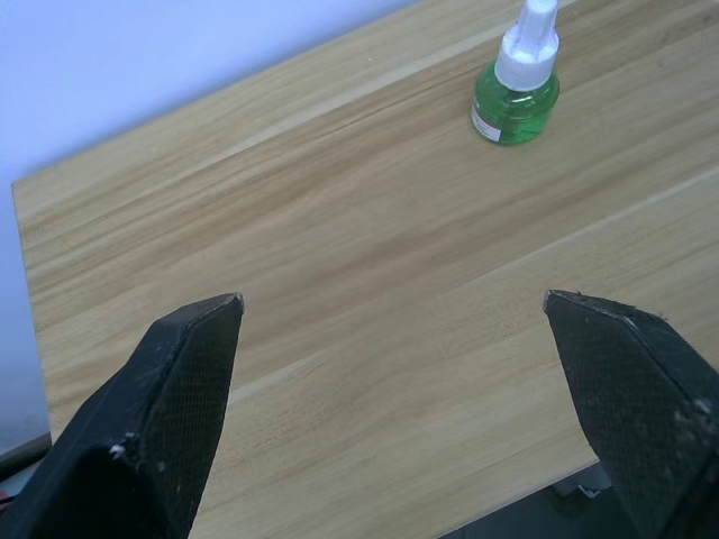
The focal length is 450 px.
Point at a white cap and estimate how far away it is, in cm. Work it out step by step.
Position in the image: (530, 44)
Edges: (503, 36), (556, 51)
Apparent size = √((556 - 503)² + (51 - 36)²) = 55 px
True size ≈ 2.3 cm
Depth = focal length · true size / apparent size = 450 · 2.3 / 55 = 18.8 cm
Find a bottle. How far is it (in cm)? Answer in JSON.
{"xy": [518, 87], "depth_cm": 20.5}
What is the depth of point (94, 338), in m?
0.247
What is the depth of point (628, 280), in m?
0.218
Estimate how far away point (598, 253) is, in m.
0.224
